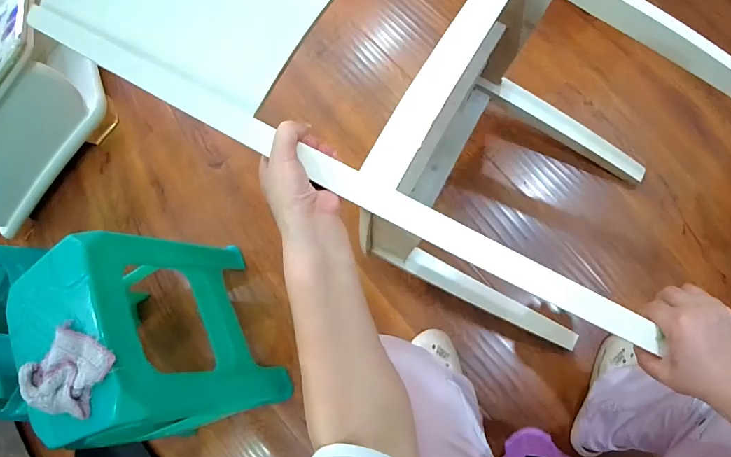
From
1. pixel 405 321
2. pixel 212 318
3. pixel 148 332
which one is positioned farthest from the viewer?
pixel 148 332

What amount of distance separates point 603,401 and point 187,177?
1.024m

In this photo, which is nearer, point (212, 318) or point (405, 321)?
point (212, 318)

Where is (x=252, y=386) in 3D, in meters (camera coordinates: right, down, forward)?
(-0.220, 0.288, 0.747)

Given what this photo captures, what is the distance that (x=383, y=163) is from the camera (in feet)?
1.298

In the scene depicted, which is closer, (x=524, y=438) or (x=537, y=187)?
(x=524, y=438)

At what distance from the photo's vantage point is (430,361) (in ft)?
1.402

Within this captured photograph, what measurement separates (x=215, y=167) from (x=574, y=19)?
3.054 feet

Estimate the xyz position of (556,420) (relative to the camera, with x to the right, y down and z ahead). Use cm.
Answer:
(36.5, 38.7, 73.4)

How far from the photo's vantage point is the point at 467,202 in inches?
33.47

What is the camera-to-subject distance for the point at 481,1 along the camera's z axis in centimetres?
41.6

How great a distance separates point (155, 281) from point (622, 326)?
998 mm

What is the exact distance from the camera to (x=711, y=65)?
377 millimetres

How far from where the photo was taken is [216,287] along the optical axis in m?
0.756

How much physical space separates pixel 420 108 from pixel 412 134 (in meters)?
0.029

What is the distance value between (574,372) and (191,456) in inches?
33.86

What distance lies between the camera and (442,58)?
40.7 cm

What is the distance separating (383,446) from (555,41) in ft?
3.013

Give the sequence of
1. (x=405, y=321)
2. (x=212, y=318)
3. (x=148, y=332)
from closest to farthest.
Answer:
1. (x=212, y=318)
2. (x=405, y=321)
3. (x=148, y=332)

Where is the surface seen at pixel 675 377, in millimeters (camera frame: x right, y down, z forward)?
(270, 137, 295)

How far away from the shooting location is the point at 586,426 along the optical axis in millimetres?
648

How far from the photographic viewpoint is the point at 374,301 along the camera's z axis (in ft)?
2.767
